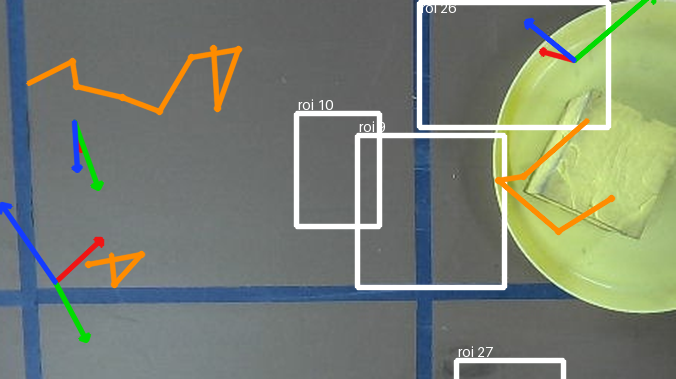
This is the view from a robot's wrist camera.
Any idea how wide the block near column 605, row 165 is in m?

0.06 m

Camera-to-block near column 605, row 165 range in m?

0.37 m

